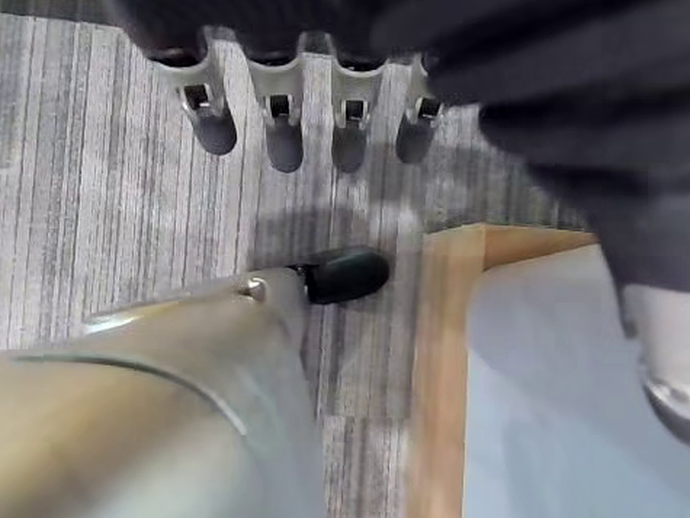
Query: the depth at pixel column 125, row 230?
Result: 59.6 cm.
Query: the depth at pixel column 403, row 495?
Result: 61.4 cm.
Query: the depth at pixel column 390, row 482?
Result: 61.1 cm.
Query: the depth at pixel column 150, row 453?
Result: 9.0 cm.
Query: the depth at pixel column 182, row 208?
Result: 59.8 cm.
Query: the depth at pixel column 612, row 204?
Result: 6.9 cm.
